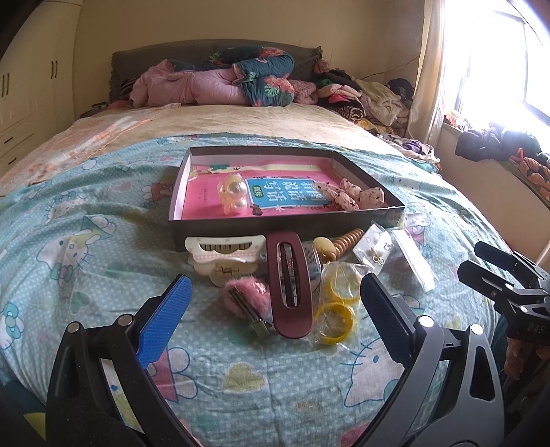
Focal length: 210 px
Operator: The spot at pixel (439, 262) or the spot at pixel (252, 137), farther from camera?
Robot: the spot at pixel (252, 137)
Operator: Say how far the spot at pixel (165, 104) is from the spot at pixel (392, 215).
Robot: 1.388m
Operator: Depth estimate for the maroon hair clip, please.
Robot: 0.158m
